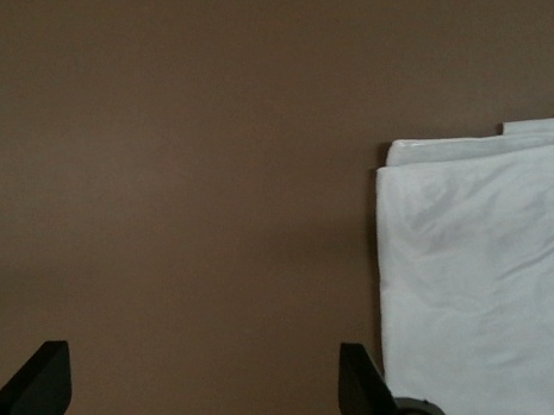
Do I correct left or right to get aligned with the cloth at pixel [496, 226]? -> right
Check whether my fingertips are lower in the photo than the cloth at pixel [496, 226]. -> yes
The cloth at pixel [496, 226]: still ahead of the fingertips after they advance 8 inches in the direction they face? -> yes
